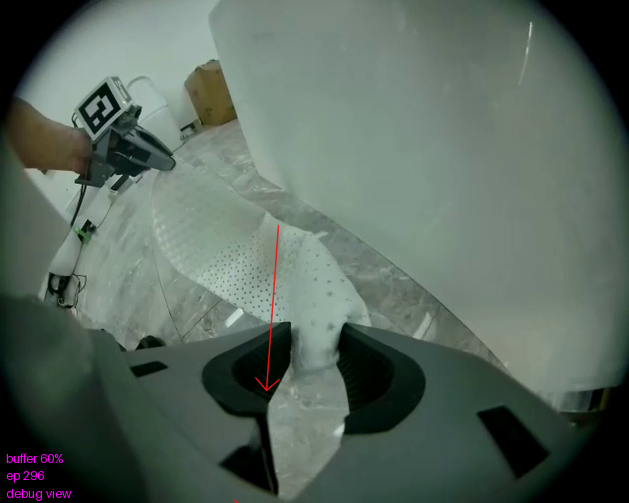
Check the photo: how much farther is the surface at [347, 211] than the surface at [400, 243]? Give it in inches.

2.4 inches

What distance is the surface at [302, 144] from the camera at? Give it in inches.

11.5 inches

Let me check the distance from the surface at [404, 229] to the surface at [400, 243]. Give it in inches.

1.6 inches

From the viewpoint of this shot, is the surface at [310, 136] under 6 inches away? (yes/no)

No

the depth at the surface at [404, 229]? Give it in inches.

10.0 inches

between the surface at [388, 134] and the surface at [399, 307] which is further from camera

The surface at [399, 307]

